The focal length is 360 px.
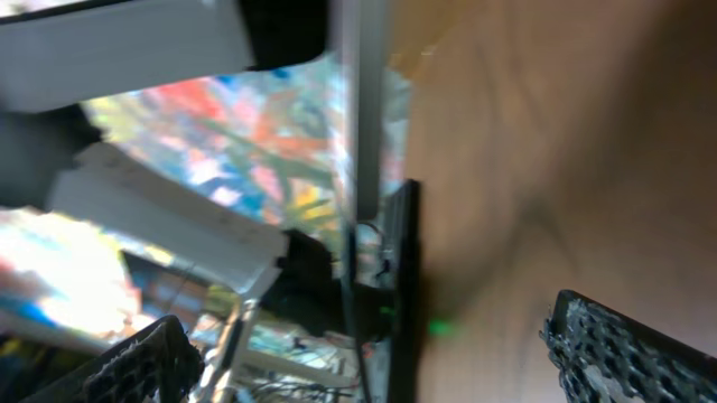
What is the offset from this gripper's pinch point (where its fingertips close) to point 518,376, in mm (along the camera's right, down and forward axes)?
(117, 92, 164)

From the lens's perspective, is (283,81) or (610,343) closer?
(610,343)

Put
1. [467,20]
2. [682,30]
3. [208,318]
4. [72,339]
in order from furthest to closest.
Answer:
[72,339] > [208,318] > [467,20] > [682,30]

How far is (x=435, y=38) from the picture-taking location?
28.29 inches

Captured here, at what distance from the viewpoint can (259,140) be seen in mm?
1060

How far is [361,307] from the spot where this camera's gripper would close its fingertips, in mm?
317

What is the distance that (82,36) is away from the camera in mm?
233

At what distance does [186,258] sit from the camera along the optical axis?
32.9 cm

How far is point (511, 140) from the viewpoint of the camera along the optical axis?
1.221 ft

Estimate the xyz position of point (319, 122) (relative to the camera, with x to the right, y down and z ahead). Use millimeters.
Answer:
(-95, -207, 973)

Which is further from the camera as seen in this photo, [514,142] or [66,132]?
[514,142]

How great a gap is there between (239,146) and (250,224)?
782mm

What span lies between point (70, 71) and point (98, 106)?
38.98 inches

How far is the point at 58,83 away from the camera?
250 millimetres

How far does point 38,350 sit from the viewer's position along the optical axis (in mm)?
3601

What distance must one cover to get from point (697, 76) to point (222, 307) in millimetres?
2067

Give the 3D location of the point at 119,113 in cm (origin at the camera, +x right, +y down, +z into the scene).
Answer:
(-69.1, -25.3, 105.6)

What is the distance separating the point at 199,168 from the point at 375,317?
0.984 meters

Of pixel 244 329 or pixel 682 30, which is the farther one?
pixel 244 329

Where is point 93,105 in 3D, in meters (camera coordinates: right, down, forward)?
(-0.760, -0.274, 1.046)

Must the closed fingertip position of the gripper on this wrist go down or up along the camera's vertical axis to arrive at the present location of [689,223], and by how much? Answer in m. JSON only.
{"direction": "up", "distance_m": 0.022}

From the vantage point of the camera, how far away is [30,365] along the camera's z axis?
3.534 m

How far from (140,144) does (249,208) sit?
0.404 metres

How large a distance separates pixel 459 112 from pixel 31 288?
11.015ft

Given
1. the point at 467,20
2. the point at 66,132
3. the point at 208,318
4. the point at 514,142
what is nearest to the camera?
the point at 66,132

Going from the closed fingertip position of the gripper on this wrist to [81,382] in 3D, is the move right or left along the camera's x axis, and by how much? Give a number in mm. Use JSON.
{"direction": "left", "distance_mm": 47}

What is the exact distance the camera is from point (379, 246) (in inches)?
20.08
